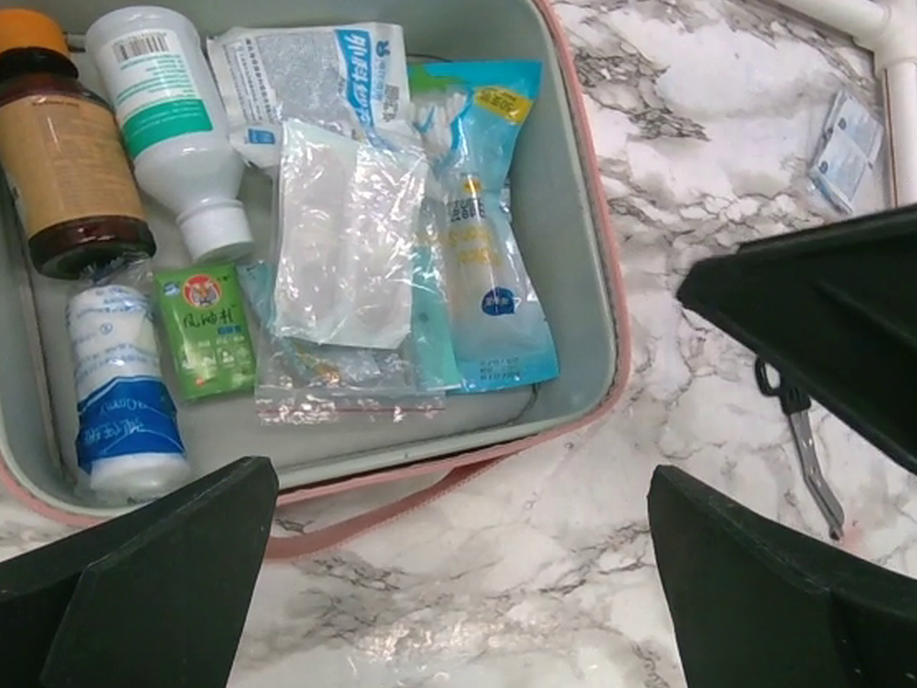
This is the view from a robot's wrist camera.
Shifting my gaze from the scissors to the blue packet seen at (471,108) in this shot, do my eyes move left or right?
Left
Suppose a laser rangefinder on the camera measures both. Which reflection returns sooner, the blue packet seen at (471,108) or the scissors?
The blue packet
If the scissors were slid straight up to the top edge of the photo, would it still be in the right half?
Yes
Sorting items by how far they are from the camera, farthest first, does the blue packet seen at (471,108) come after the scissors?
Yes
